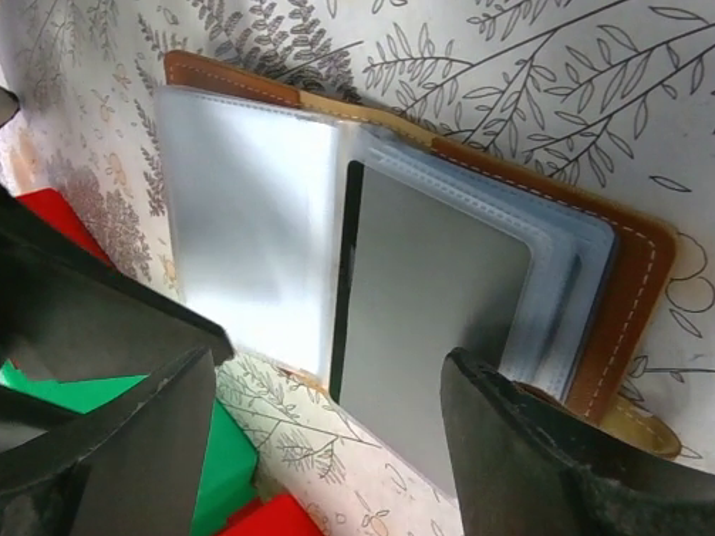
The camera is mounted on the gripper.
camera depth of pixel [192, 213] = 207 mm
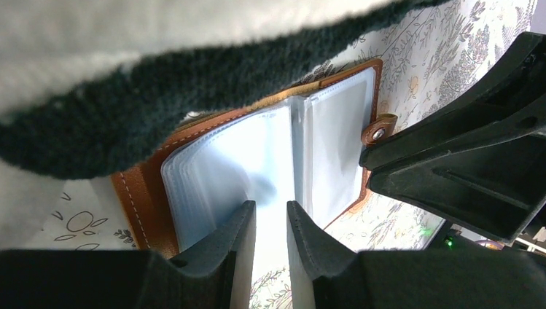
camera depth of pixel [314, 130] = 161 mm
